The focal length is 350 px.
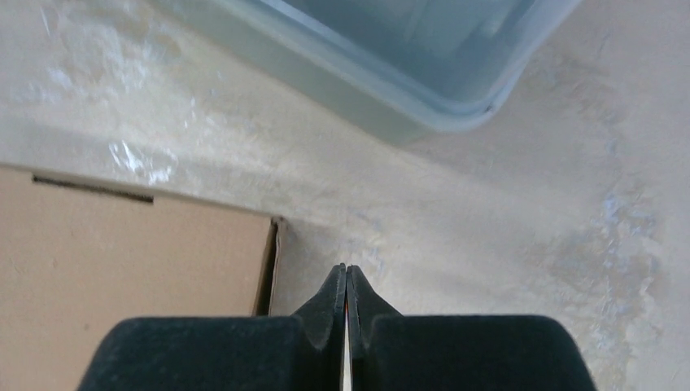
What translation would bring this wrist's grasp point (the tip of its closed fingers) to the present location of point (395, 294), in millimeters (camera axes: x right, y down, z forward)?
(32, 39, 96)

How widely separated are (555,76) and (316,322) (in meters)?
0.27

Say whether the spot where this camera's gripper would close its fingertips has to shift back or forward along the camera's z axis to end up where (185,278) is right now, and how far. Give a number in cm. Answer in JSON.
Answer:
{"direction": "forward", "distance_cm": 2.7}

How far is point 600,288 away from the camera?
0.25 m

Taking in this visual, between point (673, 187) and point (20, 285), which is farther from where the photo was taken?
point (673, 187)

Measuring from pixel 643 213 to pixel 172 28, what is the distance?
36.7 centimetres

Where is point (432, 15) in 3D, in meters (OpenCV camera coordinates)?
(0.029, -0.067, 0.127)

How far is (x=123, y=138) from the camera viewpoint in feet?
0.78

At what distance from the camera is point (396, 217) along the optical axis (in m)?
0.25

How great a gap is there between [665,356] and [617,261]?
7.6 cm

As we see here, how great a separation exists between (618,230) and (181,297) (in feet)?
0.97

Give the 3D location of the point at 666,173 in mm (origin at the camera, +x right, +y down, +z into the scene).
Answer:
(238, -21, 264)

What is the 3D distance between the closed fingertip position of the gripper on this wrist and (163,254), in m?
0.10

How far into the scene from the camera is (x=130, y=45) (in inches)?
9.55

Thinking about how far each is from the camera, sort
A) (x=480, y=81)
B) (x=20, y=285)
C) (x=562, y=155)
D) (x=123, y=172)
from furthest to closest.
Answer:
(x=562, y=155), (x=123, y=172), (x=20, y=285), (x=480, y=81)

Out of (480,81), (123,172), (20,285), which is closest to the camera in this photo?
(480,81)

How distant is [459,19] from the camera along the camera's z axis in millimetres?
125

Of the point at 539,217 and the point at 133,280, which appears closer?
the point at 133,280

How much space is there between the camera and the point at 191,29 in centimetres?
24.6

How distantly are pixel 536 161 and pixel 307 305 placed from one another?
0.739 ft

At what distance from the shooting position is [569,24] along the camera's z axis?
26.7cm

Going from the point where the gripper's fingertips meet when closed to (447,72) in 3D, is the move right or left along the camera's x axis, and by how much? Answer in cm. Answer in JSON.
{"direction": "right", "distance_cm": 3.9}

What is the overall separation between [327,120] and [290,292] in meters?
0.12

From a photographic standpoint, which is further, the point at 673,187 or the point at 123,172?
the point at 673,187

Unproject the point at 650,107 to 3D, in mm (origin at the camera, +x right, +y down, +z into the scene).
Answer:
(228, -71, 267)

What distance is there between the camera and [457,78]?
0.444 ft

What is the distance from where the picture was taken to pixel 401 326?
34mm
